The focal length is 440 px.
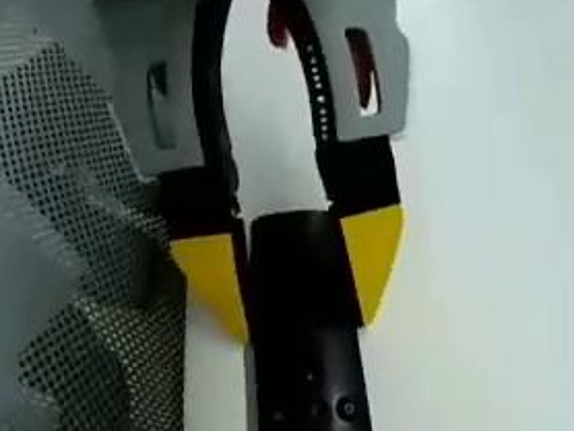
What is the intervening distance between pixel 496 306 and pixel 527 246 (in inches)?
1.47

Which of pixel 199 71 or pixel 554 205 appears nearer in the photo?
pixel 199 71

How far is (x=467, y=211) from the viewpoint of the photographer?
0.193 meters

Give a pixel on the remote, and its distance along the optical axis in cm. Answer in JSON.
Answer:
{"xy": [312, 382], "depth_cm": 13.8}

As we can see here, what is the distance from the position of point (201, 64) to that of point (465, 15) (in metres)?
0.297

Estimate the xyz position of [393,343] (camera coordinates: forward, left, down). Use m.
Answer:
(0.158, -0.041, 0.049)

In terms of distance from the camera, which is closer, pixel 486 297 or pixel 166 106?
pixel 166 106

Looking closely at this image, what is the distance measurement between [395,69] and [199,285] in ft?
0.315

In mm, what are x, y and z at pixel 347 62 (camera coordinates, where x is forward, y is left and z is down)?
(126, -17, -47)

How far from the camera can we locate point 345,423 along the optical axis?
12.8cm

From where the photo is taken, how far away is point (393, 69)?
12.6 cm

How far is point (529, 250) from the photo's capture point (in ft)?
0.575

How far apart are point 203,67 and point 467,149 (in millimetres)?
152

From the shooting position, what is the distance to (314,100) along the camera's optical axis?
0.135 metres

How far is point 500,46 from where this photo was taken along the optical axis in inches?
11.46

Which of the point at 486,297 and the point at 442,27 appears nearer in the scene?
the point at 486,297

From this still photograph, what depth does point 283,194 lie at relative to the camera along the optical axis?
8.44 inches

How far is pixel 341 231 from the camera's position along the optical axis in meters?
0.139
